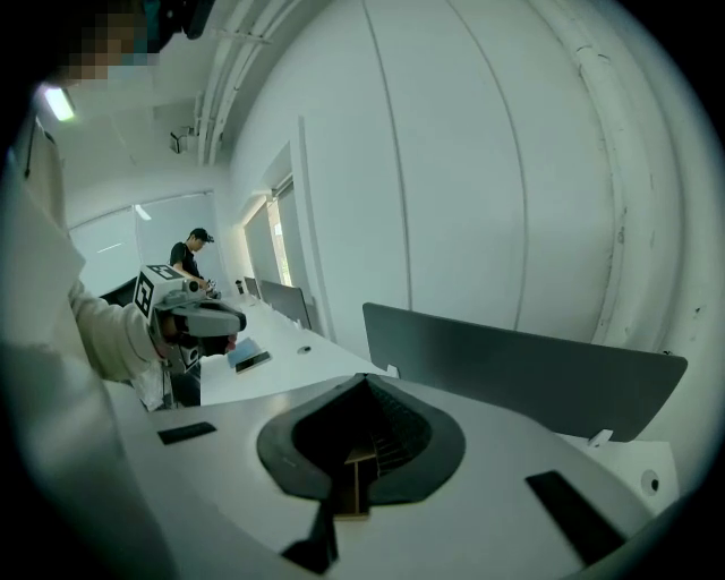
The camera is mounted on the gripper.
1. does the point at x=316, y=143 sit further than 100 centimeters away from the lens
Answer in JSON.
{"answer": false}
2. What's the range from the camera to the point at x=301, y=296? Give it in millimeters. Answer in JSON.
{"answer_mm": 804}
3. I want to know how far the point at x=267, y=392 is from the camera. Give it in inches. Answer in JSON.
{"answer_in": 19.9}
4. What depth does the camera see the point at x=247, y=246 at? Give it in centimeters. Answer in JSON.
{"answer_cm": 224.1}
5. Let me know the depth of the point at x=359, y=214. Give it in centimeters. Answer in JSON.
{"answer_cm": 56.1}
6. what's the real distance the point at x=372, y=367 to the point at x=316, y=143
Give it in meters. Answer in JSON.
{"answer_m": 0.939}
